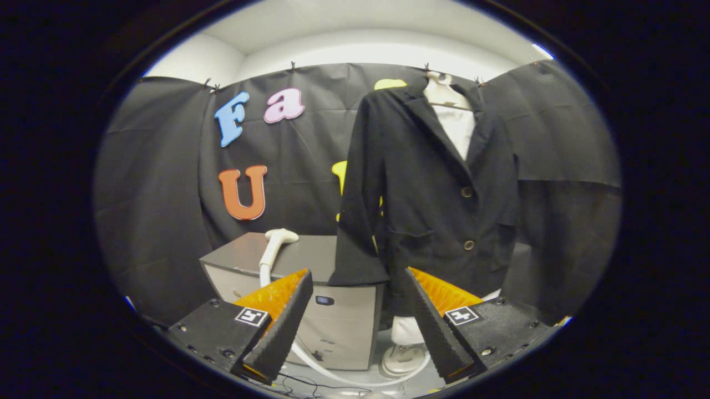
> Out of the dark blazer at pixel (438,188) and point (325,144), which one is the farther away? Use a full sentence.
Looking at the dark blazer at pixel (438,188) and point (325,144), the one further back is point (325,144).
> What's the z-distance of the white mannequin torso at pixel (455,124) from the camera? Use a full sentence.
The white mannequin torso at pixel (455,124) is at a depth of 14.0 in.
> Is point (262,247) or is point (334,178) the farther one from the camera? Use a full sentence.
Of the pair point (262,247) and point (334,178), the one farther out is point (334,178).
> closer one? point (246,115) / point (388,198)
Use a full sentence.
Measured from the camera, the closer of point (246,115) and point (388,198) is point (388,198).
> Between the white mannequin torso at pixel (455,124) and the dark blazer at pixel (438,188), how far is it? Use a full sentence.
The direct distance between the dark blazer at pixel (438,188) and the white mannequin torso at pixel (455,124) works out to 7.9 in.
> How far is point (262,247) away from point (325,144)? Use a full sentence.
The distance separating point (262,247) and point (325,144) is roughly 21.7 in.
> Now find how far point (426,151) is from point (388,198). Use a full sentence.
Point (388,198) and point (426,151) are 5.5 in apart.
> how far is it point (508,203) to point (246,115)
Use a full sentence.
Taking depth into account, point (508,203) and point (246,115) are 45.7 in apart.
